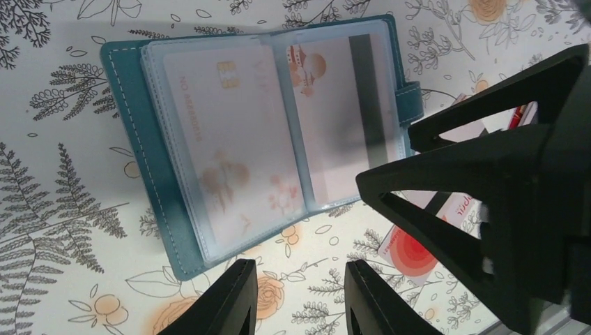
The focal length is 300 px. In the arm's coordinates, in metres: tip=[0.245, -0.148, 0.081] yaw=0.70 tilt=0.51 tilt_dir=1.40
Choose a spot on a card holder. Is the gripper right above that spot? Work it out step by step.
Card holder: pixel (185, 178)
Where the gripper would land: (255, 224)
Gap right in the picture ~ -0.031 m
Gap up in the picture ~ 0.026 m
Picture right, in the arm's axes = (cos(yaw), sin(yaw)) = (cos(0.70), sin(0.70)) = (0.765, 0.644)
Picture up, in the arm's axes = (-sin(yaw), cos(yaw)) = (-0.644, 0.765)
Move = gap right * picture right + gap up * picture up = -0.031 * (0.765, 0.644) + 0.026 * (-0.644, 0.765) = (-0.040, 0.000) m
Goal = tip + move = (0.245, -0.148) + (-0.040, 0.000) = (0.205, -0.148) m
Distance to move = sqrt((-0.040)**2 + 0.000**2) = 0.040 m
Lined up (within 0.02 m)? 0.040 >= 0.02, so no
